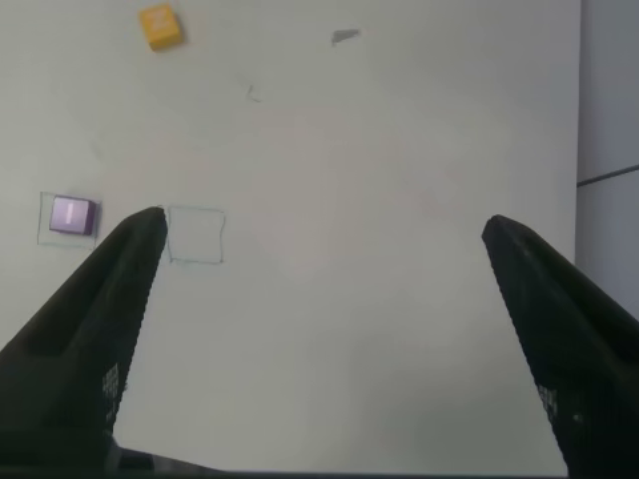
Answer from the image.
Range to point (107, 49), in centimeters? 37.6
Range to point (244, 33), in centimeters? 39.6
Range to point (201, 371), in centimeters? 36.9
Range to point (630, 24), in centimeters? 40.5
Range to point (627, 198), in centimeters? 40.4
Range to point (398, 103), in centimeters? 41.4
